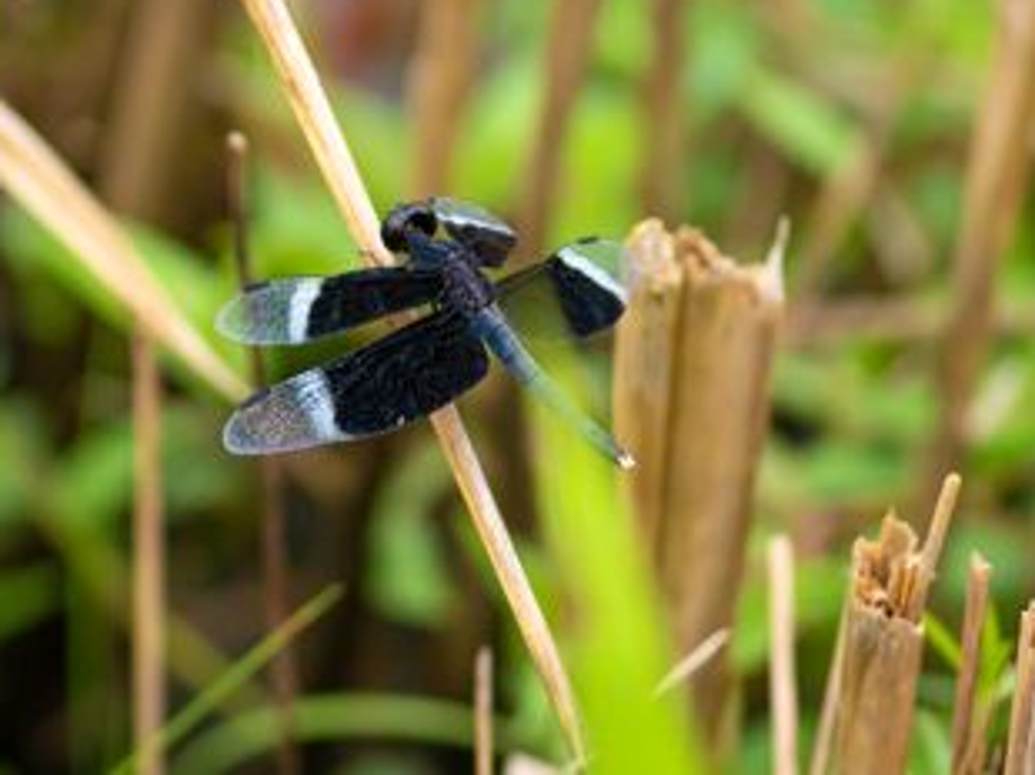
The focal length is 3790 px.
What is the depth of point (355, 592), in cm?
74.6
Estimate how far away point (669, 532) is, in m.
0.55
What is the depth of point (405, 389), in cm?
49.9
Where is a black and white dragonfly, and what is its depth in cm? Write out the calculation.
Pixel: (429, 339)
Edge pixels: (225, 425), (619, 275)
Size in pixels = √((619 - 225)² + (425 - 275)²) = 422 px
Physical size ≈ 5.7 cm
Distance from the camera = focal length · physical size / size in pixels = 3790 · 5.7 / 422 = 51.2 cm
